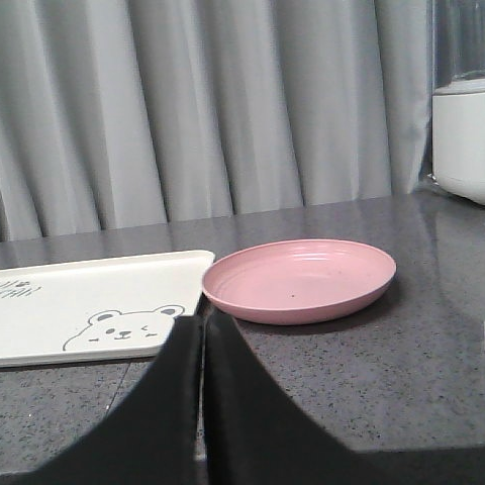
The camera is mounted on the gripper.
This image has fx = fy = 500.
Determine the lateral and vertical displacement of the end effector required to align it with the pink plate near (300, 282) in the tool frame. 10.7 centimeters right; 17.7 centimeters down.
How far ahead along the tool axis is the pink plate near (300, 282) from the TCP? Roughly 37.5 centimeters.
